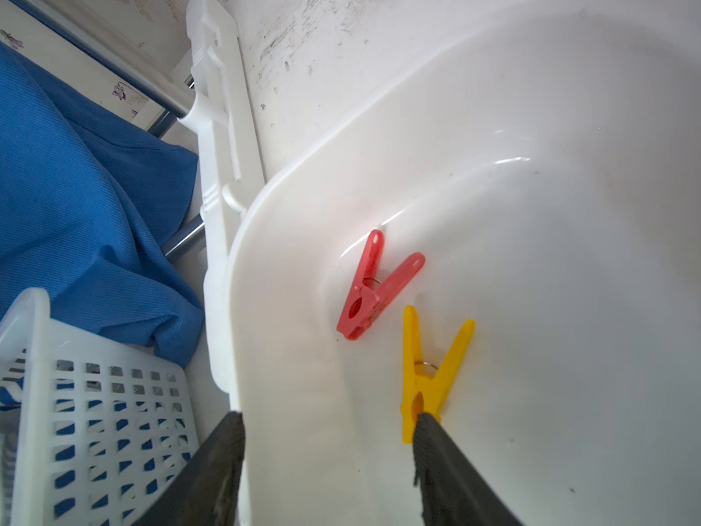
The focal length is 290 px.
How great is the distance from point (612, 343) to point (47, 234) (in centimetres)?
31.8

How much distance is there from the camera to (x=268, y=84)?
269mm

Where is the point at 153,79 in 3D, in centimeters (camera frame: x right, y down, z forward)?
(-13.3, -11.6, 18.7)

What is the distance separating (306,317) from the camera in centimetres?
16.4

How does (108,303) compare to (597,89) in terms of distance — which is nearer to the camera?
(597,89)

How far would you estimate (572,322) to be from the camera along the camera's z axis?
0.123m

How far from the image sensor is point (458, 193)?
15.4 centimetres

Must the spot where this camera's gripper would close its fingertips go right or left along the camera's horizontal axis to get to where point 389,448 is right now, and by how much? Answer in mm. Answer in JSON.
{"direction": "right", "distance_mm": 26}

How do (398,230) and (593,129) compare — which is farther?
(398,230)

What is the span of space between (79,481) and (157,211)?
0.196m

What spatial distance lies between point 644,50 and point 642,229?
0.193 ft

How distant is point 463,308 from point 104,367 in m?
0.202

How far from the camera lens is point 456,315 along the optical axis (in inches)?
5.63

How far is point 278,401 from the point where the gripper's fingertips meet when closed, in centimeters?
3.9

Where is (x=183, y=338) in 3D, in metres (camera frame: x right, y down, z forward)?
(-0.125, 0.052, 0.210)

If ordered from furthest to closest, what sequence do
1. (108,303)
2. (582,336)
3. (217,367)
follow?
(108,303) > (217,367) > (582,336)

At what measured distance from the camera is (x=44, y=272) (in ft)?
0.612

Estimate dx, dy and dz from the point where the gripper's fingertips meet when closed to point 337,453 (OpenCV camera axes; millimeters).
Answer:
(1, 34, 44)

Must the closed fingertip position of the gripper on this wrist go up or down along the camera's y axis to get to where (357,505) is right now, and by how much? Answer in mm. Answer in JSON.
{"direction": "down", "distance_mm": 52}

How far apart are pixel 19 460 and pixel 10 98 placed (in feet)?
0.634

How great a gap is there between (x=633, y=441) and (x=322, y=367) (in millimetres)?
121

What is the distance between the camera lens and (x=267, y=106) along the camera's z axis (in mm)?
261

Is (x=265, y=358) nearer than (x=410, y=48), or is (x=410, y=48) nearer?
(x=265, y=358)

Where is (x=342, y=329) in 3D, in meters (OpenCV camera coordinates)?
(-0.005, 0.033, 0.156)

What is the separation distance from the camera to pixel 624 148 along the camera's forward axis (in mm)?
105

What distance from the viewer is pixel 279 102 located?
254 millimetres

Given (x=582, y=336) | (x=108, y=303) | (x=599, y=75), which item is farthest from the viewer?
(x=108, y=303)
